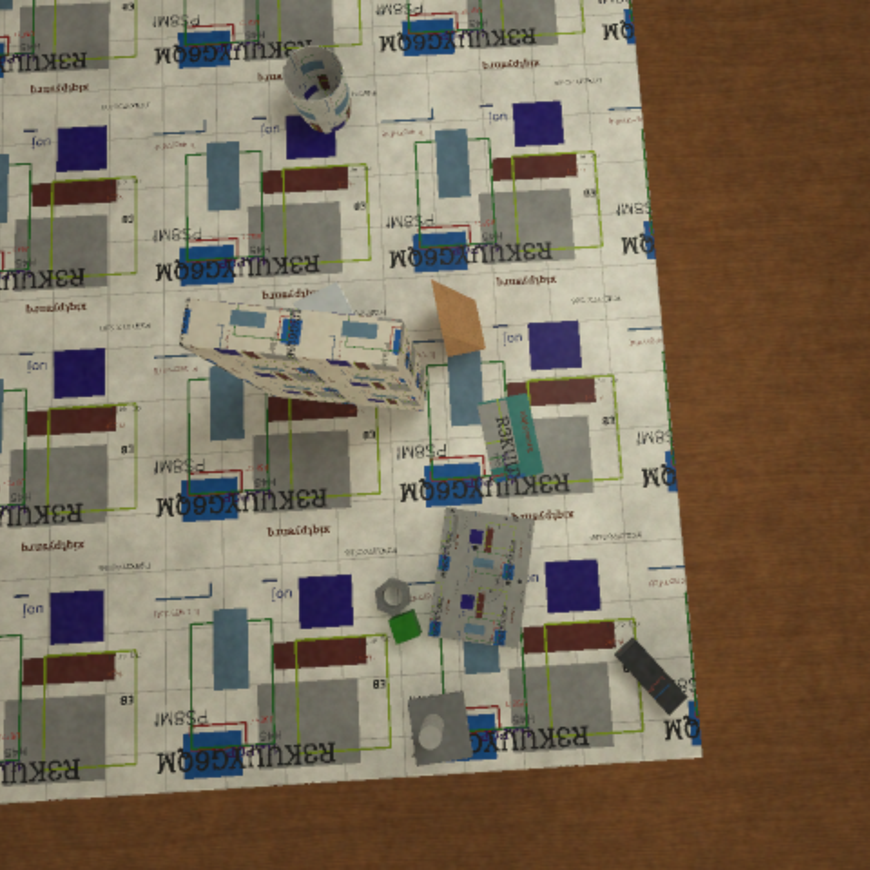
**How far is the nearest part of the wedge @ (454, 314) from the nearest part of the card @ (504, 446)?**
~2.2 inches

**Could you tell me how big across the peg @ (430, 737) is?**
~0.8 inches

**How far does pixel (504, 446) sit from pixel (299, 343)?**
~10.6 inches

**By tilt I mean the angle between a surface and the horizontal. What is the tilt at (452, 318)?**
~65 deg

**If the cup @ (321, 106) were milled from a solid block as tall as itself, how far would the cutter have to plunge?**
~2.4 inches

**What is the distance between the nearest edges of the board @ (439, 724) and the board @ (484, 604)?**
~2.0 inches

